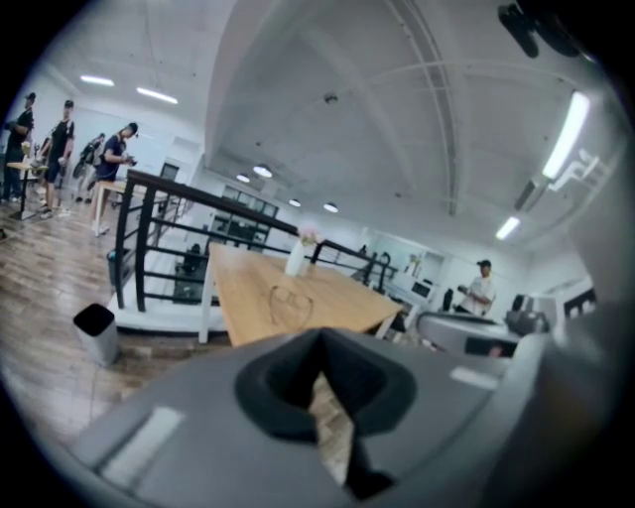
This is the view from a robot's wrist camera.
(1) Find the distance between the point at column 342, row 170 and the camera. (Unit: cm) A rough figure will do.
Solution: About 424 centimetres.
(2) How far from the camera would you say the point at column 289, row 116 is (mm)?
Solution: About 2556 millimetres.
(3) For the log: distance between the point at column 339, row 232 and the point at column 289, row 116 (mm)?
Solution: About 4457 millimetres.
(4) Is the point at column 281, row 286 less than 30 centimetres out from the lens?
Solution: No.
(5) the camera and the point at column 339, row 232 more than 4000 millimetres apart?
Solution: Yes.
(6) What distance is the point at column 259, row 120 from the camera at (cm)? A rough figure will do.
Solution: About 273 centimetres.
